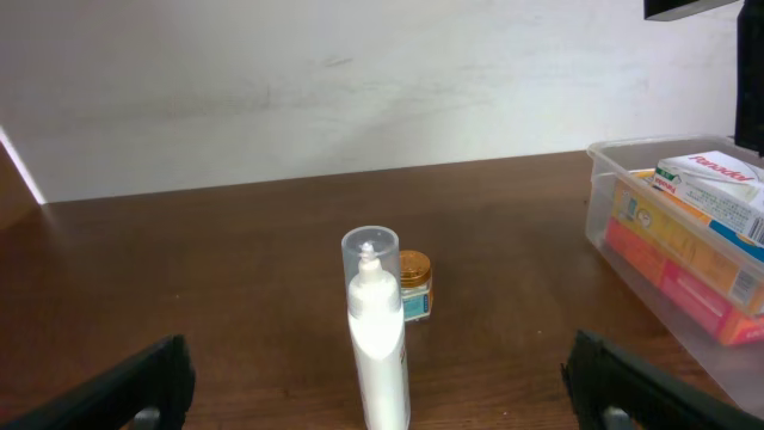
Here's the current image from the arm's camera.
Input: Which is farther from the gripper's fingertips, the small jar or the bottle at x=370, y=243?
Output: the small jar
Input: In the camera view, which way is the bottle from the container at x=733, y=363: left or right?
Output: left
Input: Direction in the image for moving the container at x=733, y=363 to the bottle? Answer up or down.
Output: up
